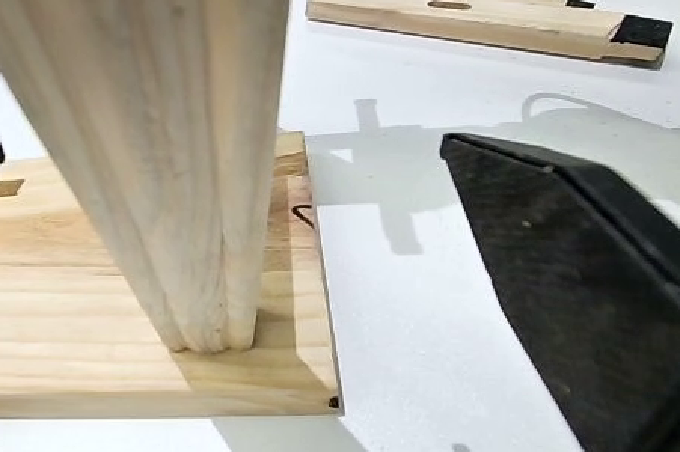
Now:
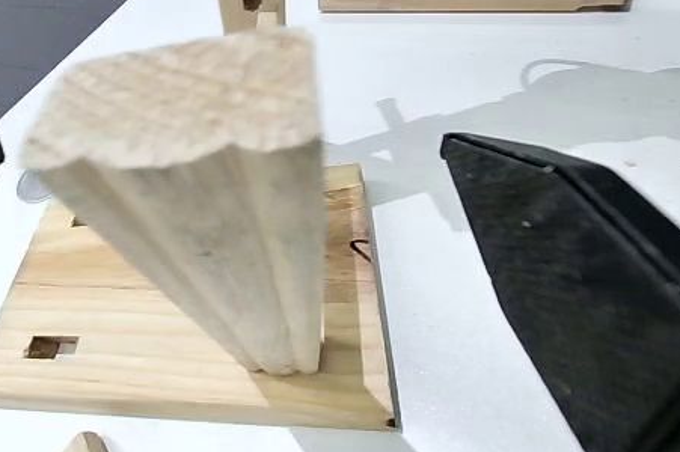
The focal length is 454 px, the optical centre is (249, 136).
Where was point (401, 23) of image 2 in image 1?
[396, 44]
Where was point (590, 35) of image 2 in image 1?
[613, 89]
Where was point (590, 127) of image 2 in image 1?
hidden
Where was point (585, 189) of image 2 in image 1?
on the gripper
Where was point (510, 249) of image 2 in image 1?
on the gripper
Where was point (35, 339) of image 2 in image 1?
out of view
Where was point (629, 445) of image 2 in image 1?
on the gripper
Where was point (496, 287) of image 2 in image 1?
on the gripper
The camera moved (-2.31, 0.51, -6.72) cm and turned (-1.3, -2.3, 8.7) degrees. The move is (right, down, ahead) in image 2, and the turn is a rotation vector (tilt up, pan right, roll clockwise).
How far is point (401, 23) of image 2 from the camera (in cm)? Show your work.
Same point in image 1: (396, 44)
Lens distortion: small
Without the rotation = (396, 44) rotated by (1.3, 2.3, -8.7) degrees = (400, 9)
Disparity in y = 9 − 23 = -14 px
Pixels from centre = 9 − 136 = -127 px
Depth = (focal length × move down − pixels from centre × move ahead) ÷ disparity = (454 × 0.51 − (-127) × (-6.72)) ÷ (-14) = (231.54 − 853.44) ÷ (-14) = -621.9 ÷ (-14) = 44.4 cm
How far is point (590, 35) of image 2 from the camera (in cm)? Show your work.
Same point in image 1: (613, 89)
Lens distortion: small
Without the rotation = (613, 89) rotated by (1.3, 2.3, -8.7) degrees = (633, 19)
Disparity in x = 633 − 590 = 43 px
Pixels from centre = 633 − 249 = 384 px
Depth = (focal length × move right − pixels from centre × move ahead) ÷ disparity = (454 × (-2.31) − 384 × (-6.72)) ÷ 43 = (-1048.74 − (-2580.48)) ÷ 43 = 1531.74 ÷ 43 = 35.6 cm
